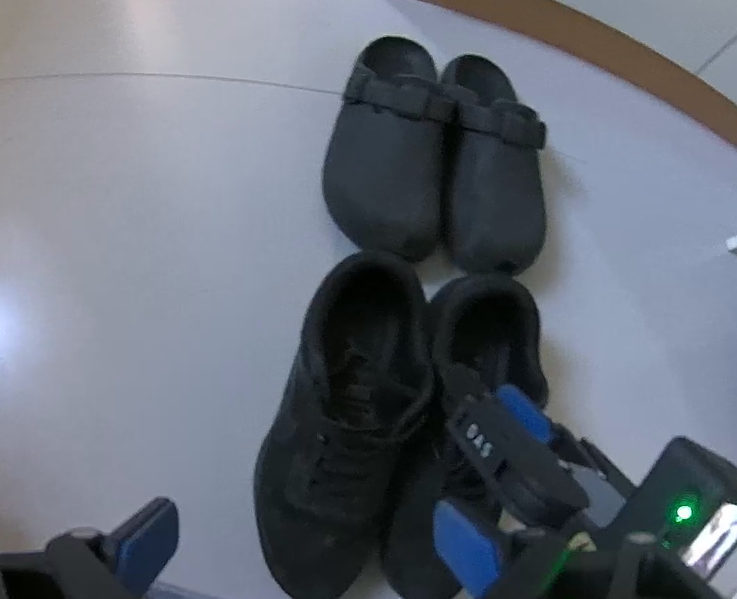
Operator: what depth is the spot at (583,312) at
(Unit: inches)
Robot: 21.1 inches
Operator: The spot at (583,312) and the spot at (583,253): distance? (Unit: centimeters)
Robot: 7.4 centimeters
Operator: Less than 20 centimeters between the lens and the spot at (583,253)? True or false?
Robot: False
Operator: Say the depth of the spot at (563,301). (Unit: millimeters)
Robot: 533 millimeters
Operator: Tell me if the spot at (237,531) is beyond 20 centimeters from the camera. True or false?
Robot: True
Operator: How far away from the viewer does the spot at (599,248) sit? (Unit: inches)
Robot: 22.5 inches
